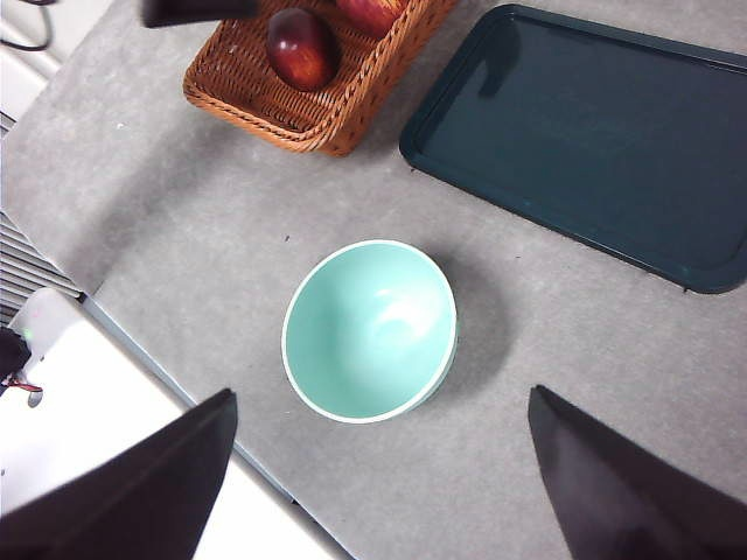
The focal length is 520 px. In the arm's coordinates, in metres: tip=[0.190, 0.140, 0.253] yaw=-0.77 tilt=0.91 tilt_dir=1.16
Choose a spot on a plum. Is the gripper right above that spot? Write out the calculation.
Plum: at (300, 48)
Spot straight below the gripper: (538, 487)
Offset right in the picture ≈ -0.144 m
Offset up in the picture ≈ 0.342 m
Picture right, in the arm's axes = (cos(yaw), sin(yaw)) = (cos(-0.77), sin(-0.77)) = (0.718, -0.696)
Picture up, in the arm's axes = (-sin(yaw), cos(yaw)) = (0.696, 0.718)
Move = offset right * picture right + offset up * picture up = -0.144 * (0.718, -0.696) + 0.342 * (0.696, 0.718) = (0.135, 0.346) m
Target = tip + move = (0.190, 0.140) + (0.135, 0.346) = (0.325, 0.486) m
Distance to move = sqrt(0.135^2 + 0.346^2) = 0.371 m
Lined up (within 0.02 m)? 0.371 >= 0.02, so no
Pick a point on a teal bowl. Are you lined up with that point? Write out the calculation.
Teal bowl: at (370, 330)
Spot straight below the gripper: (538, 487)
Offset right in the picture ≈ -0.105 m
Offset up in the picture ≈ 0.107 m
Picture right, in the arm's axes = (cos(yaw), sin(yaw)) = (cos(-0.77), sin(-0.77)) = (0.718, -0.696)
Picture up, in the arm's axes = (-sin(yaw), cos(yaw)) = (0.696, 0.718)
Move = offset right * picture right + offset up * picture up = -0.105 * (0.718, -0.696) + 0.107 * (0.696, 0.718) = (-0.001, 0.150) m
Target = tip + move = (0.190, 0.140) + (-0.001, 0.150) = (0.189, 0.290) m
Distance to move = sqrt((-0.001)^2 + 0.150^2) = 0.150 m
Lined up (within 0.02 m)? 0.150 >= 0.02, so no
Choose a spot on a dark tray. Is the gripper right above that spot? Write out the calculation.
Dark tray: at (584, 133)
Spot straight below the gripper: (538, 487)
Offset right in the picture ≈ 0.062 m
Offset up in the picture ≈ 0.235 m
Picture right, in the arm's axes = (cos(yaw), sin(yaw)) = (cos(-0.77), sin(-0.77)) = (0.718, -0.696)
Picture up, in the arm's axes = (-sin(yaw), cos(yaw)) = (0.696, 0.718)
Move = offset right * picture right + offset up * picture up = 0.062 * (0.718, -0.696) + 0.235 * (0.696, 0.718) = (0.208, 0.126) m
Target = tip + move = (0.190, 0.140) + (0.208, 0.126) = (0.398, 0.266) m
Distance to move = sqrt(0.208^2 + 0.126^2) = 0.243 m
Lined up (within 0.02 m)? 0.243 >= 0.02, so no
